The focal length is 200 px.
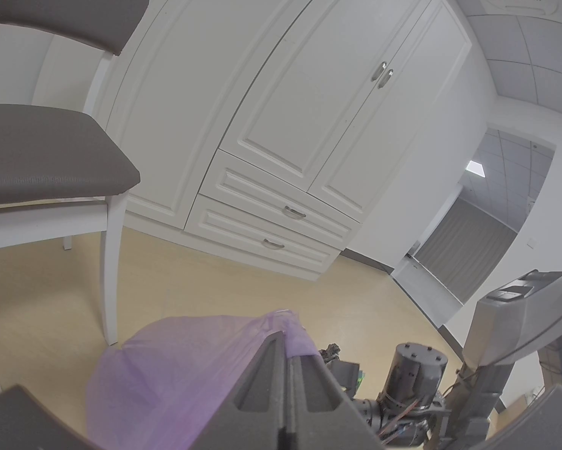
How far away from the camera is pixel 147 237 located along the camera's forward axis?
2.397 ft

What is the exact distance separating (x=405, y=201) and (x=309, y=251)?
56.03 inches

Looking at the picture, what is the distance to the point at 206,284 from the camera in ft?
2.31

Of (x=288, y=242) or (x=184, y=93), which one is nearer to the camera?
(x=184, y=93)

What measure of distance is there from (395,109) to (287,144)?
0.54 m

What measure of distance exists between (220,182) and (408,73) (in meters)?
0.96

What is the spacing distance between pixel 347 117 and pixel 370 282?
1484mm

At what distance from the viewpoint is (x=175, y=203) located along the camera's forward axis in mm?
705

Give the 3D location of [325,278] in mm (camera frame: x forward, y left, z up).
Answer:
(1268, -296, -359)

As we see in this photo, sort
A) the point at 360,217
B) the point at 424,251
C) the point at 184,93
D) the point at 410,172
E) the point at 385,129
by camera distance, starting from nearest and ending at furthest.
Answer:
1. the point at 184,93
2. the point at 385,129
3. the point at 360,217
4. the point at 410,172
5. the point at 424,251

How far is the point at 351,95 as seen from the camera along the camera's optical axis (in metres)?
0.67

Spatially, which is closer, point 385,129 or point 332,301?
point 385,129

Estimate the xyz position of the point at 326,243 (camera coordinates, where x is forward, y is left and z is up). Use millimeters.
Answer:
(1007, -238, -94)

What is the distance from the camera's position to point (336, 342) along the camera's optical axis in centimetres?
77.2

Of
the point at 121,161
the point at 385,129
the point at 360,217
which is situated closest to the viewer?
the point at 121,161

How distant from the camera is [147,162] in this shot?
1.978ft

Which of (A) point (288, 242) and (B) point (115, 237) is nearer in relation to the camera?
(B) point (115, 237)

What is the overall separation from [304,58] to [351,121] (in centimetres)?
30.3

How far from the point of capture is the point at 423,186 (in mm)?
1749

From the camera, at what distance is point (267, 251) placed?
0.94 m

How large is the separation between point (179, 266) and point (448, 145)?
252.1 centimetres

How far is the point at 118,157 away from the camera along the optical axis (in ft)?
0.72

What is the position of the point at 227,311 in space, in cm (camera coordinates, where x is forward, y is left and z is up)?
(64.6, 19.3, -30.6)
